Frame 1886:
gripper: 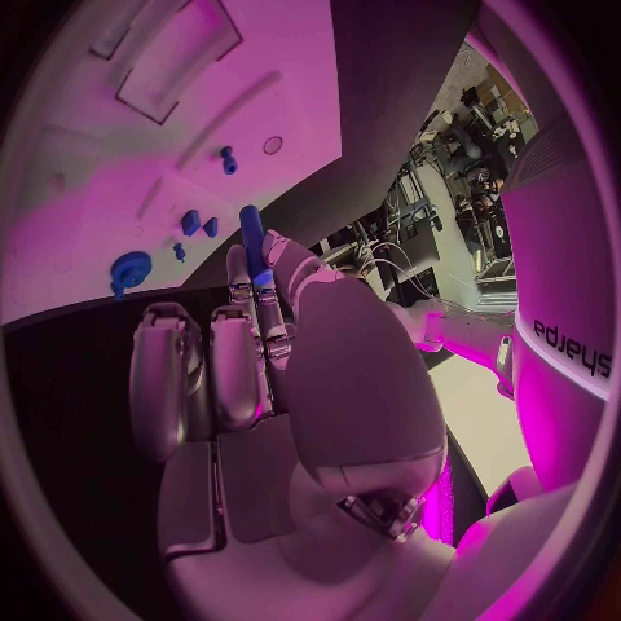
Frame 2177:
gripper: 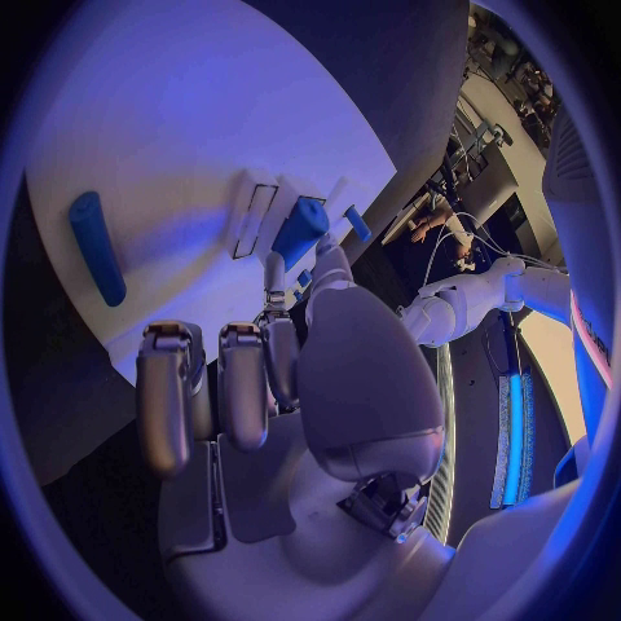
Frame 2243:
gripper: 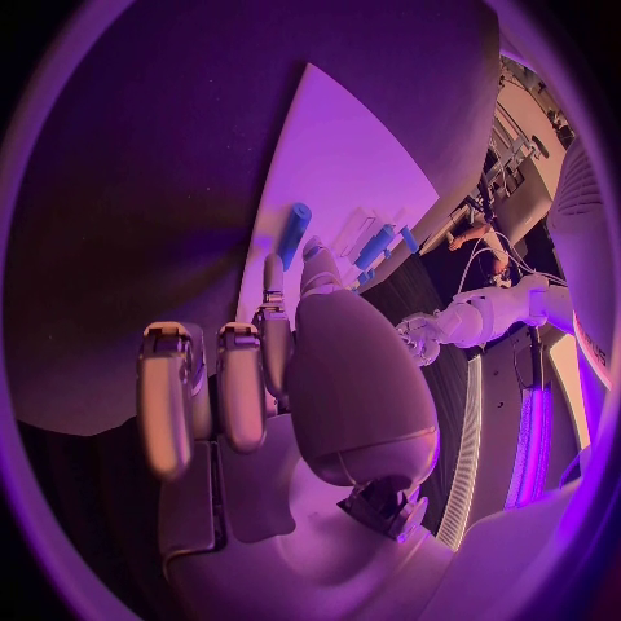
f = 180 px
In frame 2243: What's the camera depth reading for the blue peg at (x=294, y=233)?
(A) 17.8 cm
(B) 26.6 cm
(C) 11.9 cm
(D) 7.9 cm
C

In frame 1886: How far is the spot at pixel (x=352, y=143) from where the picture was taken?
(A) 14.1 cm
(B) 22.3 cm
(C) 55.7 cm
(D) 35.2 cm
B

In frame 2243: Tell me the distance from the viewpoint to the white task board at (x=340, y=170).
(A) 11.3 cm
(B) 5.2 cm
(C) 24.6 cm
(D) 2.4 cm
A

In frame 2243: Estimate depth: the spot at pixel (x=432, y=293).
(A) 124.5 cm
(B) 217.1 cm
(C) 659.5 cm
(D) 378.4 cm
B

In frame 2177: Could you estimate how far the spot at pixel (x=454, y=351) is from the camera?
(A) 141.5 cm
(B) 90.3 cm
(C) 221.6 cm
C

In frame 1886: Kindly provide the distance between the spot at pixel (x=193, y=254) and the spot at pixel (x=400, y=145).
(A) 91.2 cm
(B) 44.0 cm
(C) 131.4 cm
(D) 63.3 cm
B

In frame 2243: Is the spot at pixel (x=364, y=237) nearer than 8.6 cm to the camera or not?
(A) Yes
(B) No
B

